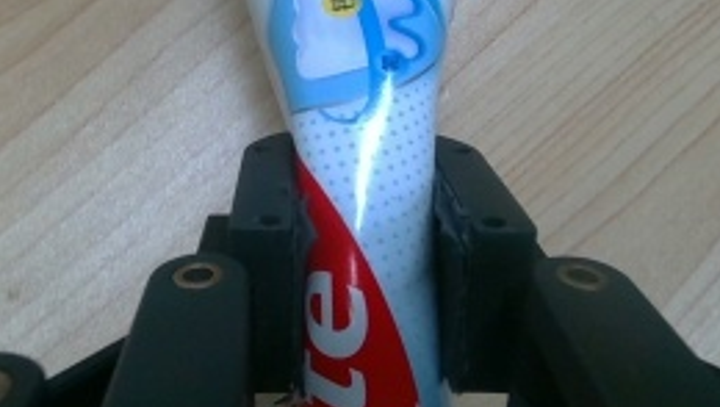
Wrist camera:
<question>I need to know if point (516, 394) is closer than 4.4 centimeters to the camera.</question>
<answer>no</answer>
<question>How far is the tube at (358, 139) from me, looking through this camera? (Unit: centimeters) Digits only.</question>
<answer>8.7</answer>
<question>how far between point (466, 17) and the tube at (358, 139)
(Unit: centimeters) Digits only.</question>
<answer>6.6</answer>
<question>How far away from the viewer does point (632, 17) sit? (Unit: centimeters) Digits only.</question>
<answer>14.6</answer>
<question>Estimate how far from the lens point (330, 344) is. (Unit: centimeters) Digits only.</question>
<answer>8.4</answer>
<question>Check: point (92, 375) nearer than 20 centimeters to camera?</question>
<answer>yes</answer>
<question>Need depth of point (466, 17) from the camera. (Unit: centimeters) Digits only.</question>
<answer>13.9</answer>
<question>Please report the distance between the lens and point (164, 20). (Unit: centimeters) Digits only.</question>
<answer>12.7</answer>
